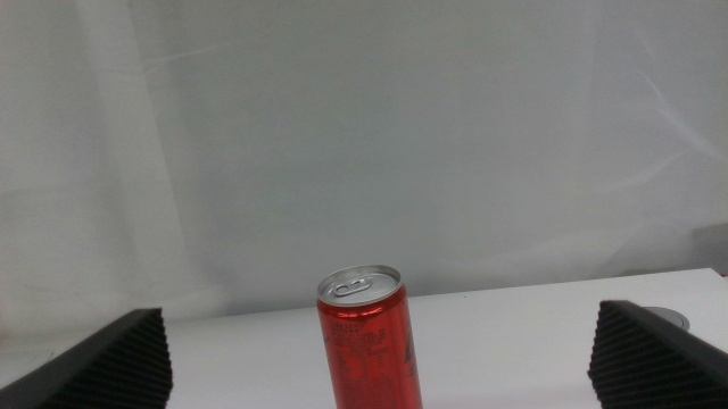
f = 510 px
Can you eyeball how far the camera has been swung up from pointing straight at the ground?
around 75 degrees

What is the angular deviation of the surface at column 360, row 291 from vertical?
around 88 degrees

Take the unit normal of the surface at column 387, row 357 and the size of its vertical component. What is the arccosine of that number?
around 88 degrees

